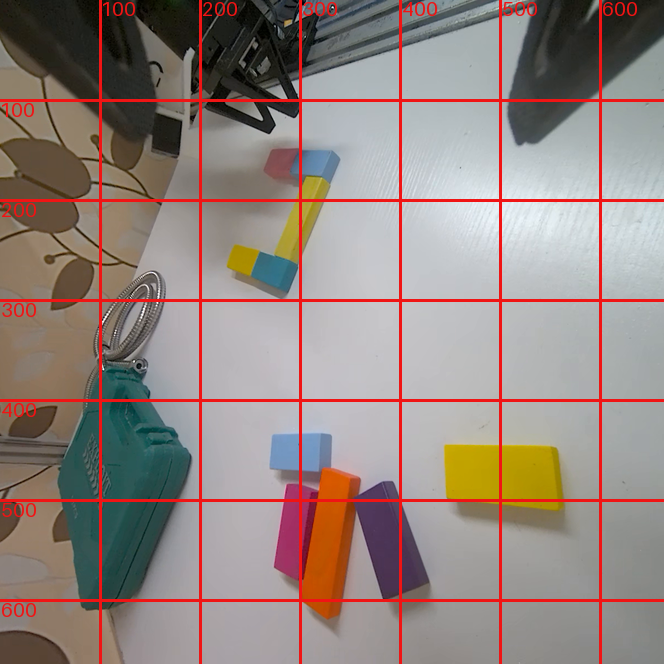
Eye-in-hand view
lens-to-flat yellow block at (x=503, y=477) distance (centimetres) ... 20.5
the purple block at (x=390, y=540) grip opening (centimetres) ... 3.2
